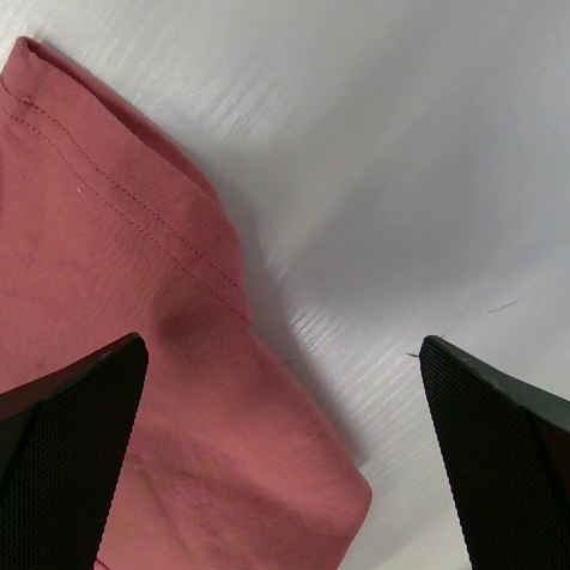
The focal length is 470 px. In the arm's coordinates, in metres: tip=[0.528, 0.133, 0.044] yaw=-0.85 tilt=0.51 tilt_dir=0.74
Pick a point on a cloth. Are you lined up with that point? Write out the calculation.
Cloth: pixel (70, 232)
Going straight down, the gripper lands at: (282, 312)
Error right in the image ≈ -0.070 m
Error up in the image ≈ 0.031 m
Image right, in the arm's axes = (cos(yaw), sin(yaw)) = (cos(-0.85), sin(-0.85)) = (0.660, -0.751)
Image up, in the arm's axes = (-sin(yaw), cos(yaw)) = (0.751, 0.660)
Move = error right · image right + error up · image up = -0.070 · (0.660, -0.751) + 0.031 · (0.751, 0.660) = (-0.023, 0.073) m
New position = tip + move = (0.528, 0.133) + (-0.023, 0.073) = (0.505, 0.206) m
Distance to move = √((-0.023)² + 0.073²) = 0.077 m
Lined up (within 0.02 m)? 0.077 ≥ 0.02, so no
